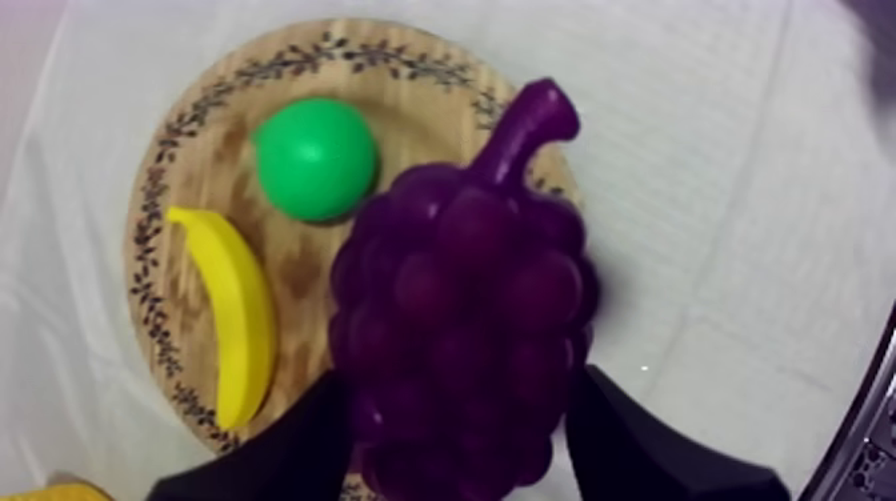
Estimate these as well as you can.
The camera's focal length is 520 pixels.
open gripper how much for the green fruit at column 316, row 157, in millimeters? 68 mm
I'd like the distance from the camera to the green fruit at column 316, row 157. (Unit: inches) 10.3 in
